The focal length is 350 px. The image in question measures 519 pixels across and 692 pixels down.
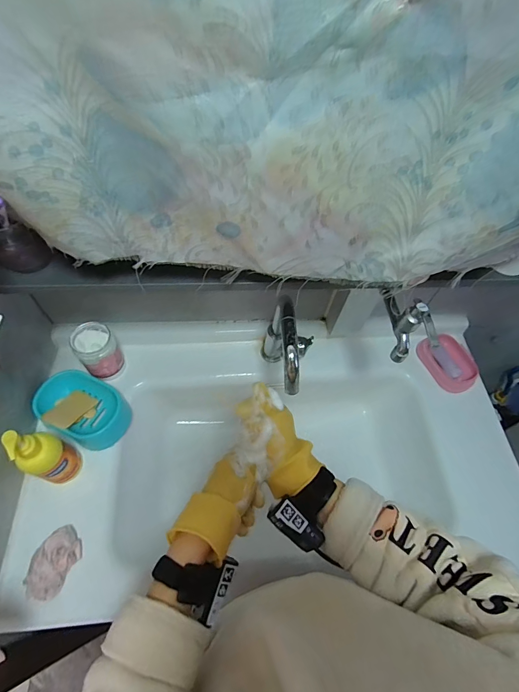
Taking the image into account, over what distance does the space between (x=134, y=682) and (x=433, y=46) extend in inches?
22.37

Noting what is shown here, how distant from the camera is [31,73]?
0.258 meters

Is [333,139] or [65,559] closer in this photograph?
[333,139]

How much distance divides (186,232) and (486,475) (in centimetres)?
71.7

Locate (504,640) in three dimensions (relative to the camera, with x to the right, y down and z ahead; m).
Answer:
(0.187, 0.224, 0.265)

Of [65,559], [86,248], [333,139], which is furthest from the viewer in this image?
[65,559]

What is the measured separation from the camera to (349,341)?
795mm

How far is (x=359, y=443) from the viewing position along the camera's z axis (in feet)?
2.728

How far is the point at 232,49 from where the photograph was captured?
0.242 metres

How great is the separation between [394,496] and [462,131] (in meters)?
0.713

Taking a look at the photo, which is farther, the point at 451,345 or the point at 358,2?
the point at 451,345

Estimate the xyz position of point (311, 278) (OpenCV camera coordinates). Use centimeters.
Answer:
(6.5, -8.3, 43.4)

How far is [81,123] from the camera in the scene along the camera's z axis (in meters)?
0.291

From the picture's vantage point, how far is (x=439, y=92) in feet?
0.954

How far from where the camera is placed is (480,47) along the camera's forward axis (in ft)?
0.878

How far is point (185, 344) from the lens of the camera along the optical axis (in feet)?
2.511

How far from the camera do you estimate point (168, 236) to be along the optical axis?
0.391 m

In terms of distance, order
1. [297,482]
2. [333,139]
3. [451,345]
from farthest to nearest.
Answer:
[451,345] → [297,482] → [333,139]

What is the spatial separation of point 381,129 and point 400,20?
7.2 cm

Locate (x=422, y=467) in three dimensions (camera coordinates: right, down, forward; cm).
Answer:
(34.9, 26.0, 74.7)

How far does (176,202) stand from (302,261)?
156 mm

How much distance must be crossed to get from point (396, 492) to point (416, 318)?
485mm

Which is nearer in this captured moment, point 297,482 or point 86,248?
point 86,248
